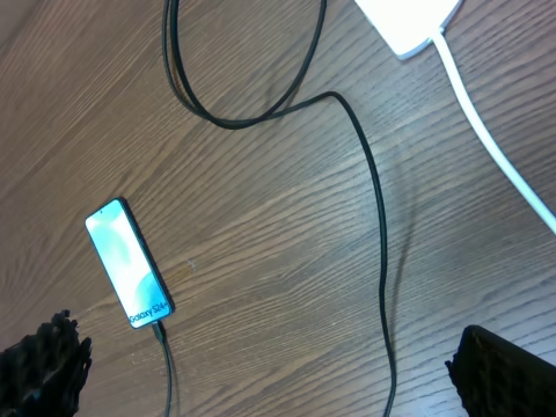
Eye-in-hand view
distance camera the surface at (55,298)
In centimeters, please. 54.6 cm.
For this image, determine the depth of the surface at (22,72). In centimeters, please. 50.5 cm.
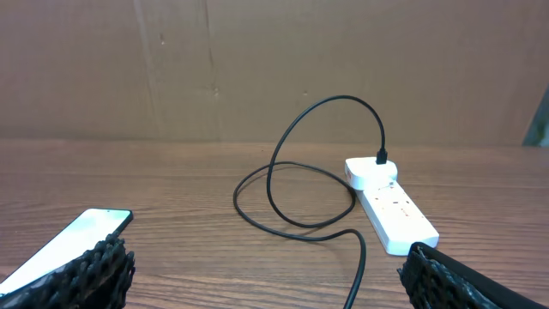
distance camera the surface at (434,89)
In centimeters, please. 55.7 cm.
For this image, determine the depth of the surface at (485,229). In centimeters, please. 36.3 cm.
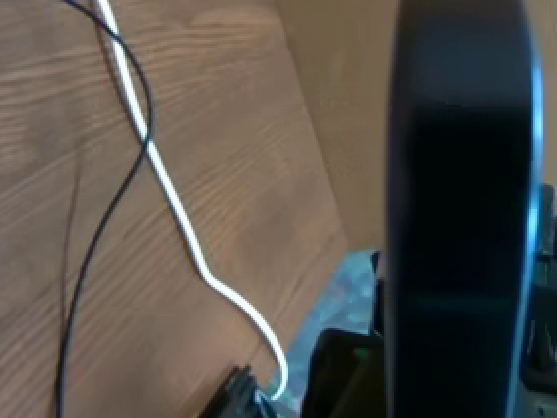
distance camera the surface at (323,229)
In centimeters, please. 101.8 cm.
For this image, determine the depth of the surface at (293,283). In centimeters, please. 90.5 cm.
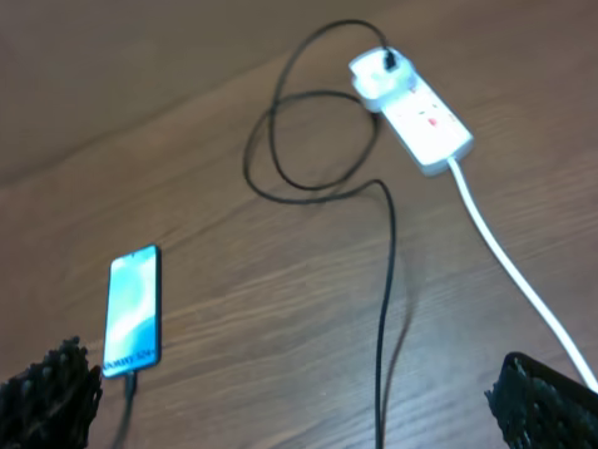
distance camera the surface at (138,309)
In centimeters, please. 49.8 cm.
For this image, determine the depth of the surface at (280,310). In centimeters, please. 44.2 cm.
